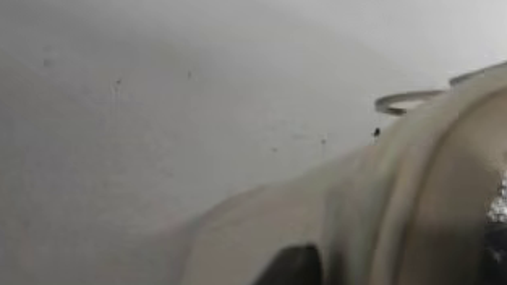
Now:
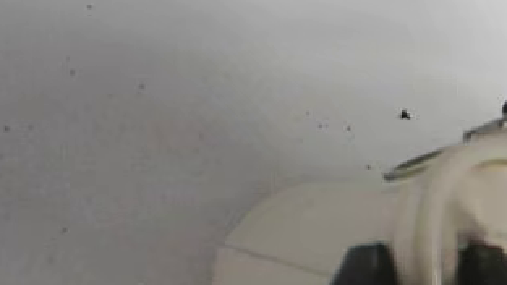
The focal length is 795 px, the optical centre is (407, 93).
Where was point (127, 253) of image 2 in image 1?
[116, 250]
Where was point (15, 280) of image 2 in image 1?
out of view
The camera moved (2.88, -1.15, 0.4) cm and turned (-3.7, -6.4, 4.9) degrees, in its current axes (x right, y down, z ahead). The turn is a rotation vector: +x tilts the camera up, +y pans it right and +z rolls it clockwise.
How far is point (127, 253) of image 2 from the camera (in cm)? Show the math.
Match in image 1: (116, 250)
Lens distortion: small
Corrected for the turn = (116, 250) rotated by (3.7, 6.4, -4.9) degrees = (227, 213)
Parallax in x = 227 − 127 = 100 px
Pixels from centre = 227 − 407 = -180 px
Depth = (focal length × move right − pixels from centre × move ahead) ÷ parallax = (795 × 2.88 − (-180) × 0.4) ÷ 100 = (2289.6 − (-72)) ÷ 100 = 2361.6 ÷ 100 = 23.6 cm
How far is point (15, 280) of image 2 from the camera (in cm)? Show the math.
Match in image 1: out of view, so can't triangulate
Estimated depth ≈ 22.5 cm
